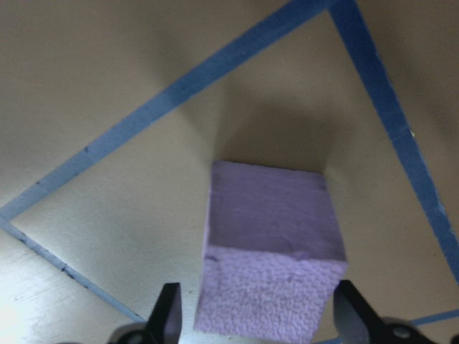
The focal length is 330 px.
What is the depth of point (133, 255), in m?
0.226
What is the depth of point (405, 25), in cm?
12.9
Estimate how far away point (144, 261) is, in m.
0.230
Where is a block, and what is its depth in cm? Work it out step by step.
Pixel: (268, 250)
Edges: (206, 246), (346, 262)
Apparent span = √((346 − 206)² + (262 − 246)²) = 141 px
Real span ≈ 5.5 cm
Distance = focal length × real span / apparent span = 330 × 5.5 / 141 = 12.9 cm
